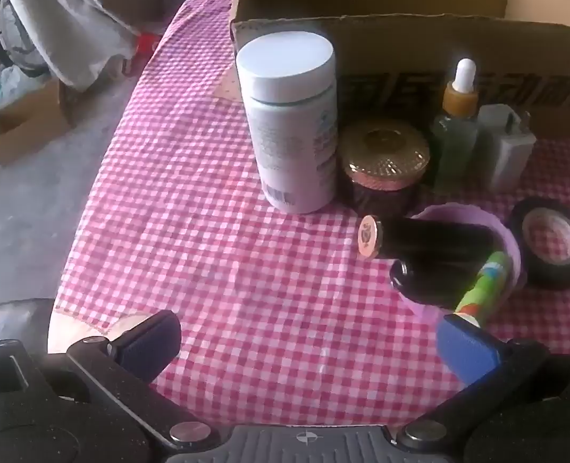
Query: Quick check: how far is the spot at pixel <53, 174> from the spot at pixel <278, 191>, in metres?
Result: 0.996
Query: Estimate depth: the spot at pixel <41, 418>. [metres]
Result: 0.059
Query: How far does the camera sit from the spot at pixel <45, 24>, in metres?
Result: 0.940
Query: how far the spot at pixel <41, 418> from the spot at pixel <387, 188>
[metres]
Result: 0.192
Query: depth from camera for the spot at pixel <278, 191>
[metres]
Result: 0.231
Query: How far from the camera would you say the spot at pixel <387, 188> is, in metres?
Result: 0.210
